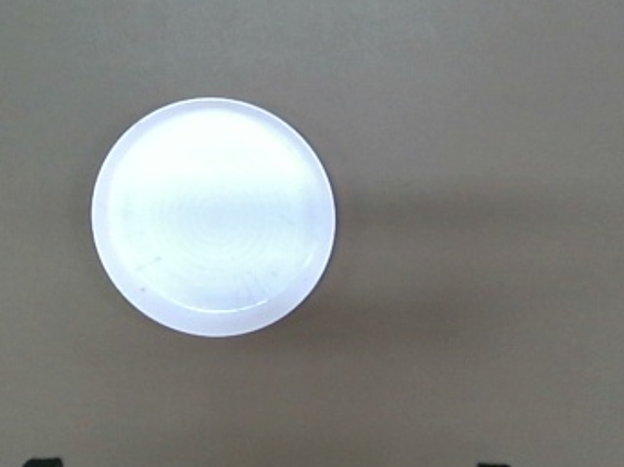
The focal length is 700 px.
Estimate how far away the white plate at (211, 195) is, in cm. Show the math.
True size ~ 18.4 cm
Edges: (92, 218), (334, 218)
Size in the image = 334 - 92 = 242 px
Distance = focal length * true size / size in the image = 700 * 18.4 / 242 = 53.2 cm
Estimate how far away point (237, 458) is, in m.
0.583
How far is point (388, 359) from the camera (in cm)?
56.8
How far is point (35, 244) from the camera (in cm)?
54.7
